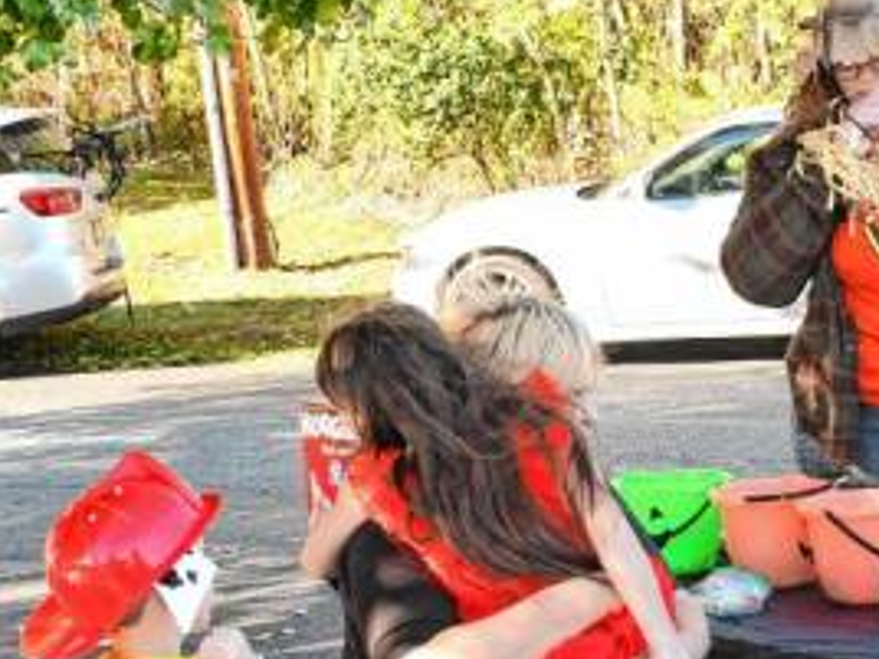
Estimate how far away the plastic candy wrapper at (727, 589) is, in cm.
376.4
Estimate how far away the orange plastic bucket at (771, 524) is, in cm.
386.7
